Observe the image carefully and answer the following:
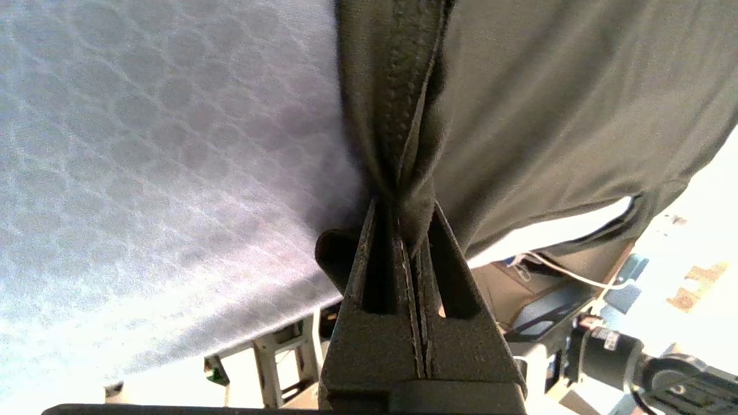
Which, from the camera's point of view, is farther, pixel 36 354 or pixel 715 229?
pixel 715 229

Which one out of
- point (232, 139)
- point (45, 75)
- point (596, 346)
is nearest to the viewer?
point (45, 75)

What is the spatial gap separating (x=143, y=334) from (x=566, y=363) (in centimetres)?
64.3

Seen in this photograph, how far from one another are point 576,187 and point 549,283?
1301 millimetres

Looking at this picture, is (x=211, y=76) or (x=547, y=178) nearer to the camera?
(x=211, y=76)

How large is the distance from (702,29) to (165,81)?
1.069 feet

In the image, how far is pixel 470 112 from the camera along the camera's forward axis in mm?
146

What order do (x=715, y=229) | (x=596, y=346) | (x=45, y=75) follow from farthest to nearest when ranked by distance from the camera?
1. (x=715, y=229)
2. (x=596, y=346)
3. (x=45, y=75)

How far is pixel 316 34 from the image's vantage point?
8.5 centimetres

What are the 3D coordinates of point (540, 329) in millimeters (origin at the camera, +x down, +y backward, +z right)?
(170, -539, 247)

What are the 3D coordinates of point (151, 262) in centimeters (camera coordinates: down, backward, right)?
(1.3, -9.8, -5.7)

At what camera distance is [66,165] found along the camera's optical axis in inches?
2.84

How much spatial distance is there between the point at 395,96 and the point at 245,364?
726 mm

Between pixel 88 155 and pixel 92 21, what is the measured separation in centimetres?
2.5

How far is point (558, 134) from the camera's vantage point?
18.5 cm

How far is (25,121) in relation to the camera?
0.065 metres

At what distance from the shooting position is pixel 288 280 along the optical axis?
138 millimetres

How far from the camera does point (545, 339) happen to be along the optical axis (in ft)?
1.722

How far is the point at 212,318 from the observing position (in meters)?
0.129

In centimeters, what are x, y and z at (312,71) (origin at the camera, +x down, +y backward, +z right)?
(-3.3, -9.0, -1.4)

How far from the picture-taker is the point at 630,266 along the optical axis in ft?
3.920

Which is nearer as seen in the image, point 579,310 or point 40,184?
point 40,184

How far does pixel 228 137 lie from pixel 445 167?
92 mm
